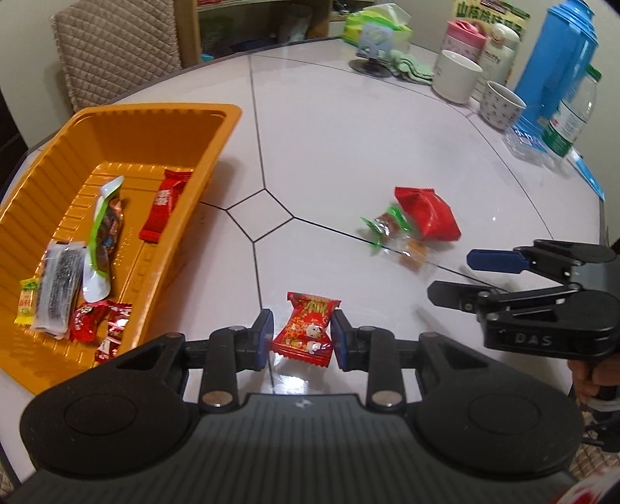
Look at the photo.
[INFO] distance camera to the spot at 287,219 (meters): 0.258
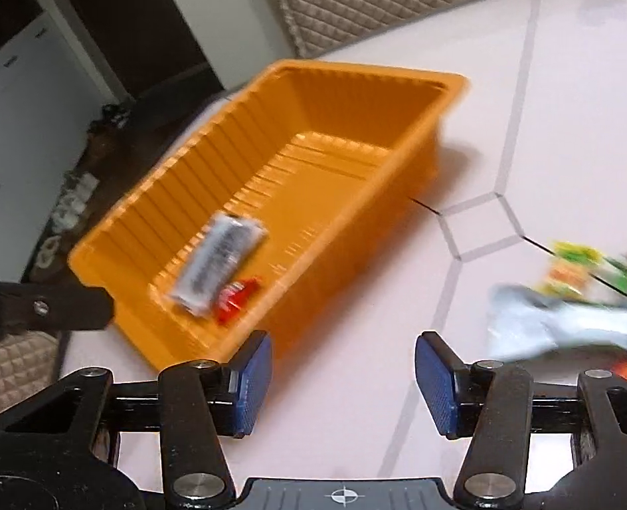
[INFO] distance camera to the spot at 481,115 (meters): 0.390
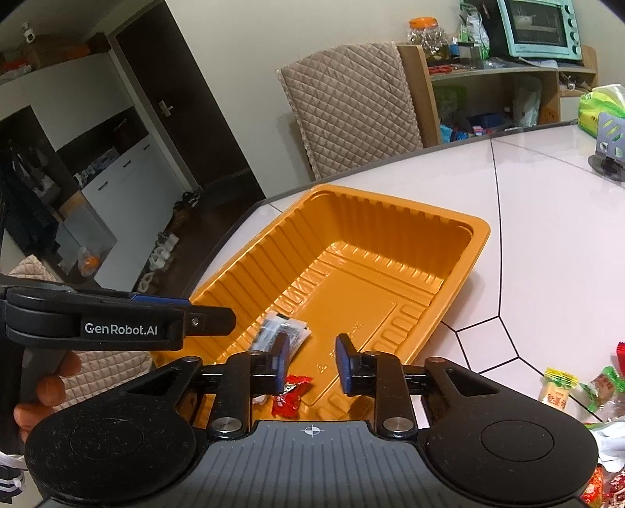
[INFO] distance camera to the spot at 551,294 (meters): 0.206
